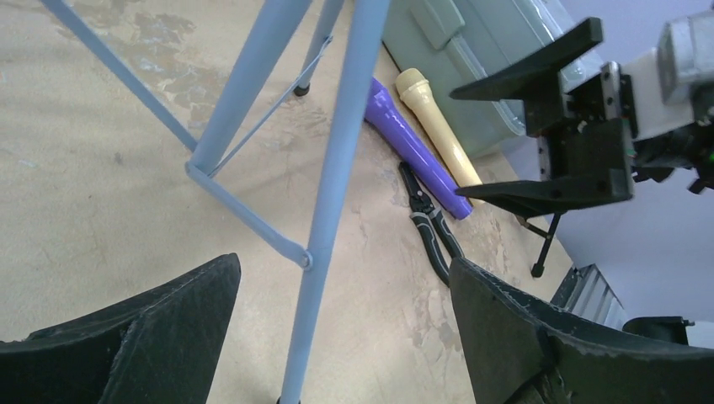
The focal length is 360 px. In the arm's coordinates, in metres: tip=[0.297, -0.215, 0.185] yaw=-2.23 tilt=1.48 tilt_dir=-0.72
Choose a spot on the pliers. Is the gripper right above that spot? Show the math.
Pliers: at (427, 216)
Going straight down, the gripper lands at: (221, 351)
Error right in the picture ≈ 0.218 m
Error up in the picture ≈ 0.194 m
Picture right, in the arm's axes = (cos(yaw), sin(yaw)) = (cos(-2.23), sin(-2.23)) = (-0.612, -0.790)
Picture up, in the arm's axes = (-sin(yaw), cos(yaw)) = (0.790, -0.612)
Move = error right × picture right + error up × picture up = 0.218 × (-0.612, -0.790) + 0.194 × (0.790, -0.612) = (0.020, -0.291) m
New position = tip + move = (0.297, -0.215) + (0.020, -0.291) = (0.317, -0.506) m
Distance to move = √(0.020² + (-0.291)²) = 0.292 m
Lined up (within 0.02 m)? 0.292 ≥ 0.02, so no
